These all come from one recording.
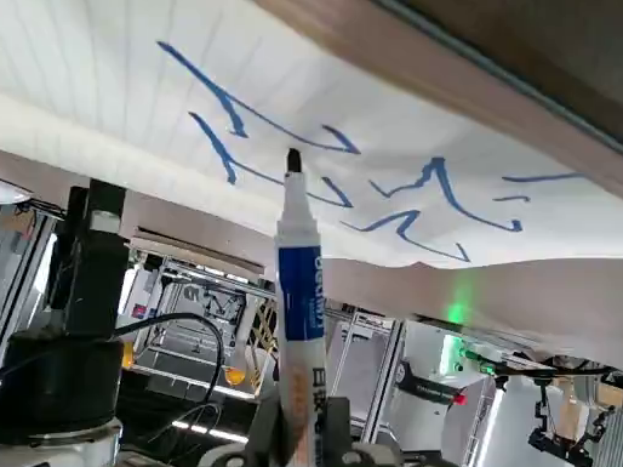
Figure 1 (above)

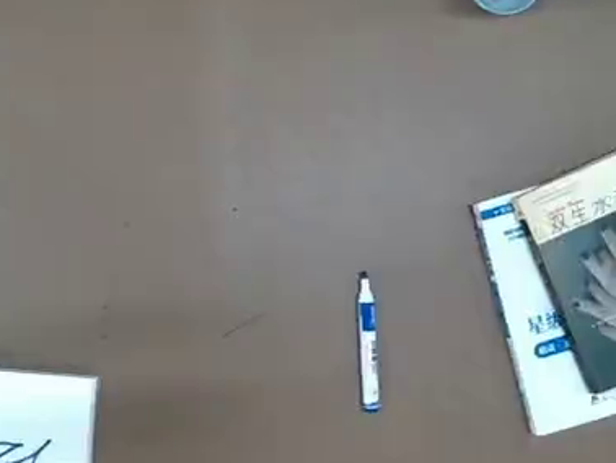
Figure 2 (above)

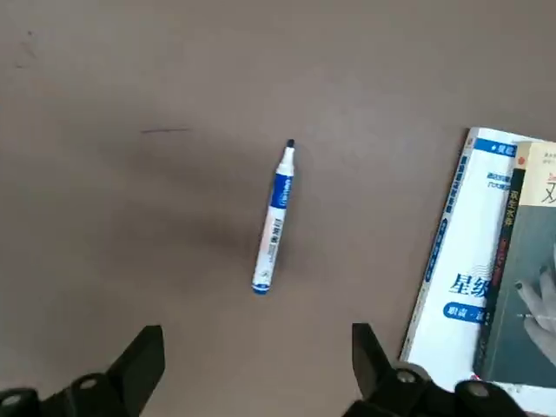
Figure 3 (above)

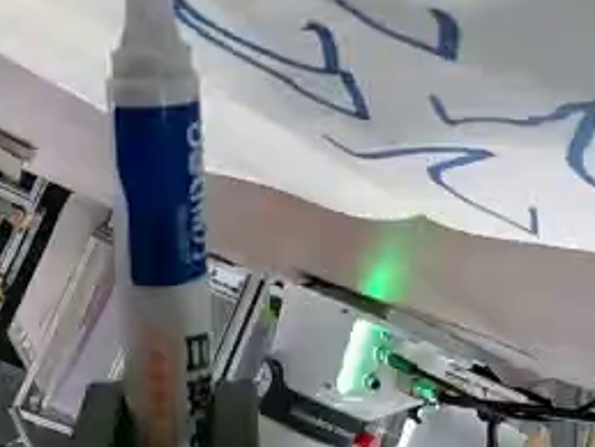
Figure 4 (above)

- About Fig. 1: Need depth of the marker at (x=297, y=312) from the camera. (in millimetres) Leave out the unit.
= 129
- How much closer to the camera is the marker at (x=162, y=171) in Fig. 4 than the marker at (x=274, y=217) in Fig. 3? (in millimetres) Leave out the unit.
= 160
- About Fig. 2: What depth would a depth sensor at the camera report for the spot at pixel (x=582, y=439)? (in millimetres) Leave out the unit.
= 632
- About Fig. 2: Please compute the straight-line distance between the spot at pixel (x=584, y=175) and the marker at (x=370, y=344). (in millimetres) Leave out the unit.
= 256
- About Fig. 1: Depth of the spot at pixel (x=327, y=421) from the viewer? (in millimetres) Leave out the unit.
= 126
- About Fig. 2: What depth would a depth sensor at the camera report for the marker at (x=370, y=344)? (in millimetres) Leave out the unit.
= 613
